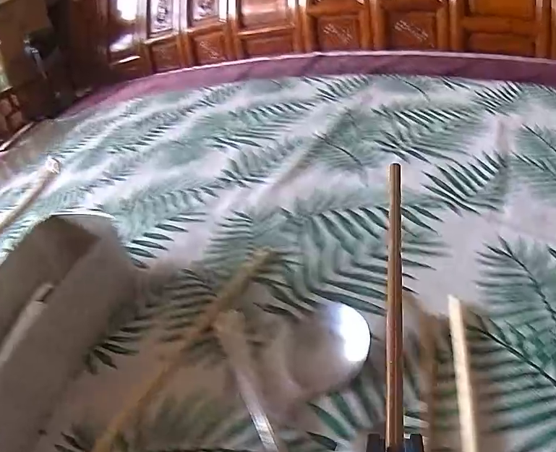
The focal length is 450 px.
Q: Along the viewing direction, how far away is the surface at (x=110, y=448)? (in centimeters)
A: 22.4 centimeters
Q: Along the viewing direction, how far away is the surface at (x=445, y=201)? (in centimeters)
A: 32.8 centimeters
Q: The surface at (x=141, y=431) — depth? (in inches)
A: 9.0 inches
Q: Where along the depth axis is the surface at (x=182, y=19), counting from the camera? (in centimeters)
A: 152.7 centimeters
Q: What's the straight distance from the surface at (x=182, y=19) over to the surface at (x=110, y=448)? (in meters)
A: 1.609 meters
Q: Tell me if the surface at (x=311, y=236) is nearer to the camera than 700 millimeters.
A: yes
